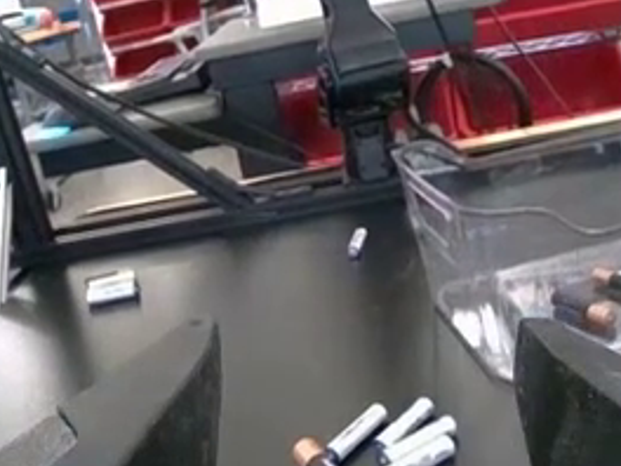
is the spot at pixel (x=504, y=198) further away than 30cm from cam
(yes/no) Yes.
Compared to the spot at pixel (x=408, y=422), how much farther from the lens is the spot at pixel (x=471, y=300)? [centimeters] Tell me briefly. By about 6.0cm.
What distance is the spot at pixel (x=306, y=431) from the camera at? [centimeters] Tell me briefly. Roughly 40.9cm from the viewpoint.
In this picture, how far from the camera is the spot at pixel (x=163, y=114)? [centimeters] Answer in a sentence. The depth is 94.5cm.
